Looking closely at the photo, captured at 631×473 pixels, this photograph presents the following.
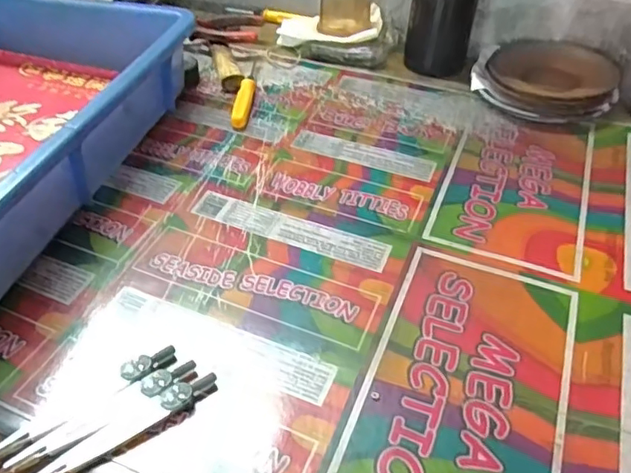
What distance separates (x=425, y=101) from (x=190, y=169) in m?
0.248

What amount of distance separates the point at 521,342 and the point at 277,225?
18.6 cm

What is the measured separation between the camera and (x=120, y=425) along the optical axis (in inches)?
11.73

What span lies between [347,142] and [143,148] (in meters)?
0.182

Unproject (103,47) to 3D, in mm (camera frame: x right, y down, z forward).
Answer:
(-214, -190, 559)

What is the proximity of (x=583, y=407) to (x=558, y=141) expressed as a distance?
278 mm

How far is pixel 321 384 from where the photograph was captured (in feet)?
1.086

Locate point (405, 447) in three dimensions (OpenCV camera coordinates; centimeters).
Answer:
(4.8, 11.3, 30.6)

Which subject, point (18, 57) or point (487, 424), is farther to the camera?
point (18, 57)

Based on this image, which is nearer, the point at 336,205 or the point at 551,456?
the point at 551,456

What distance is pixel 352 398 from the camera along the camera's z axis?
12.84 inches

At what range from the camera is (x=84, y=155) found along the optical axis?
394 millimetres

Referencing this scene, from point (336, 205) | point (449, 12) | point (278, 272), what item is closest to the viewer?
point (278, 272)

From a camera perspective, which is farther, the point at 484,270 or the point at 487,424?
the point at 484,270

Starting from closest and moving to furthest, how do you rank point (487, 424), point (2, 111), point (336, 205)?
point (487, 424) → point (336, 205) → point (2, 111)

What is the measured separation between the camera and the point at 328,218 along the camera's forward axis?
1.442 feet

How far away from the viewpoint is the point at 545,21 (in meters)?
0.612

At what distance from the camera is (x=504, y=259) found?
0.414 metres

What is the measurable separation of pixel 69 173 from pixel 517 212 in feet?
1.108

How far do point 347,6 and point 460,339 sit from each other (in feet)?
1.378

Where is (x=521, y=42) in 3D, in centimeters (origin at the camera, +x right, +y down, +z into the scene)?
(22.3, -21.2, 63.4)

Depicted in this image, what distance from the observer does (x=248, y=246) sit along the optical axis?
1.357ft

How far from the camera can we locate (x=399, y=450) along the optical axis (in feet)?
0.998
